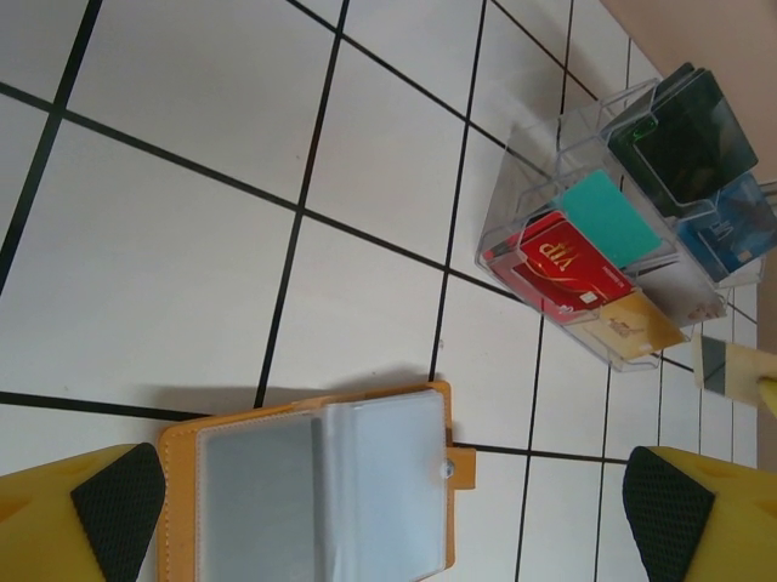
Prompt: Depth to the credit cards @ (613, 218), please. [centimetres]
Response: 28.7

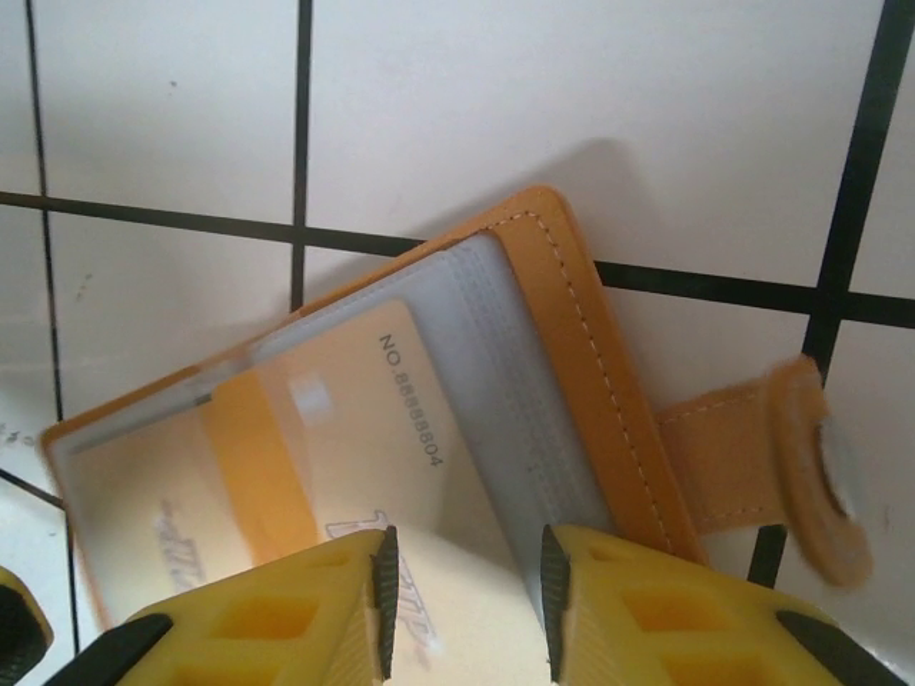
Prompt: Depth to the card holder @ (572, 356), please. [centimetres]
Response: 9.0

